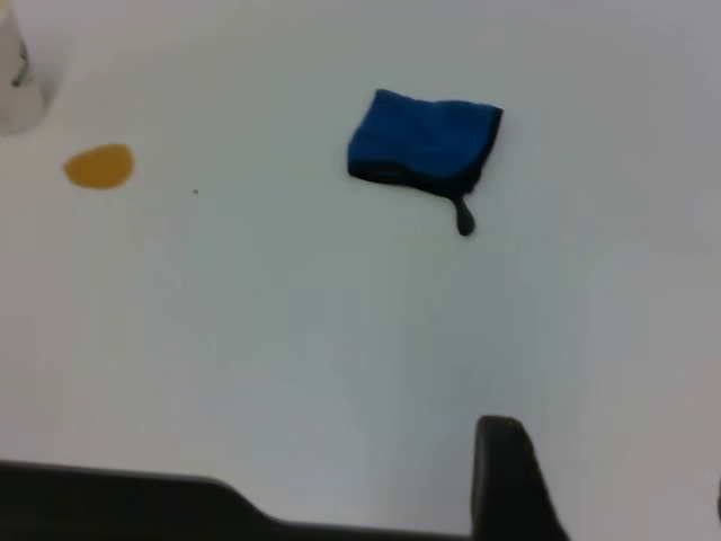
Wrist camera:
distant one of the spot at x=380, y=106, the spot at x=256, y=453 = The spot at x=380, y=106
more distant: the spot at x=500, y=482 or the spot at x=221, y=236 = The spot at x=221, y=236
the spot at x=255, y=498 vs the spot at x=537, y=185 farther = The spot at x=537, y=185
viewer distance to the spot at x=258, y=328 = 0.527 meters
